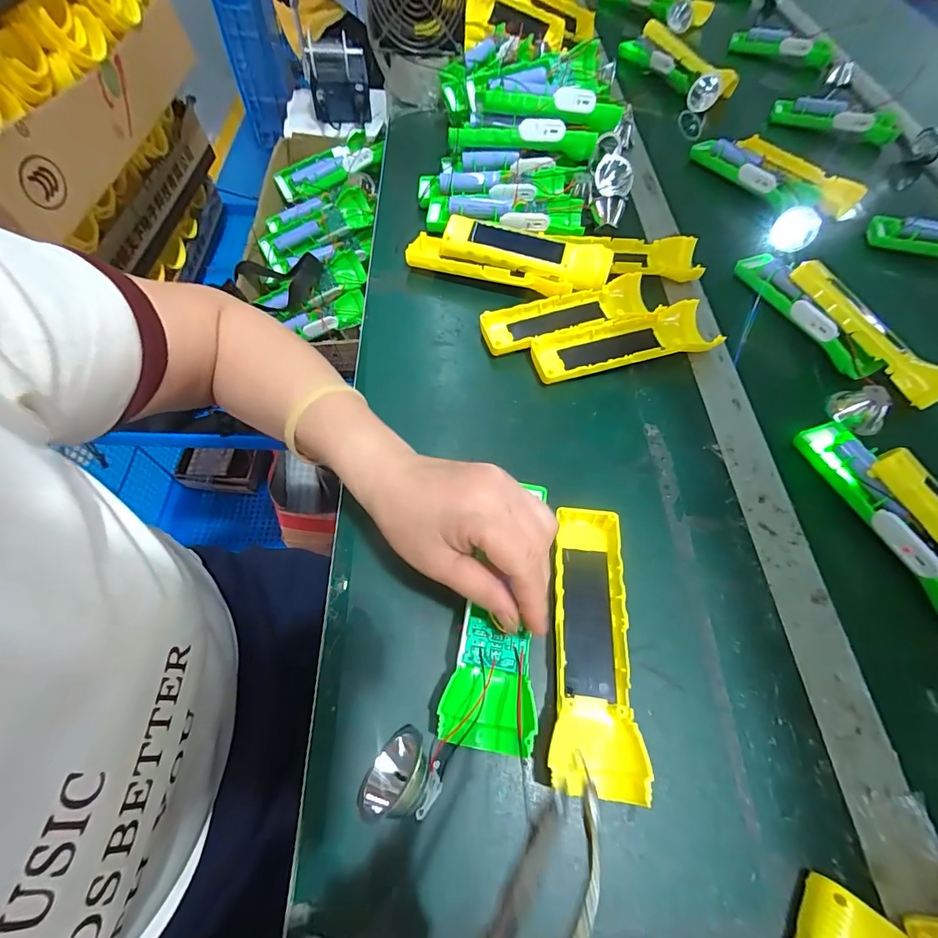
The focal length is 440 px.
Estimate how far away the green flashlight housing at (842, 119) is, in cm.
63.8
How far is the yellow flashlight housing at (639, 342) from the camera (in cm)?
39.1
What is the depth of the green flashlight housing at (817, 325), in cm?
42.5
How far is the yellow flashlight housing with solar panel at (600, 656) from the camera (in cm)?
27.3
